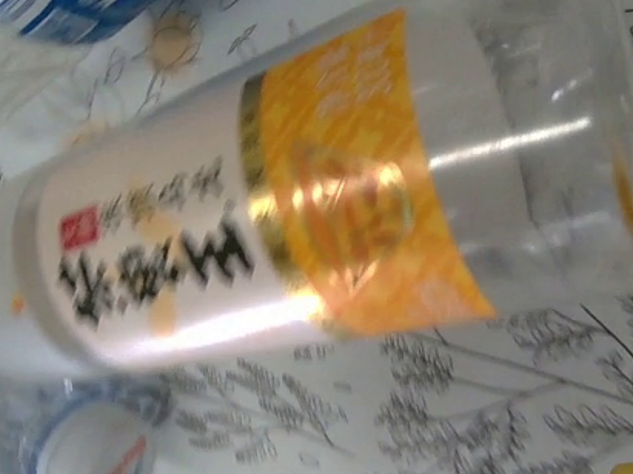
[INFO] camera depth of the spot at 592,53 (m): 0.072
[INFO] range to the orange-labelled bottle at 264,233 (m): 0.093
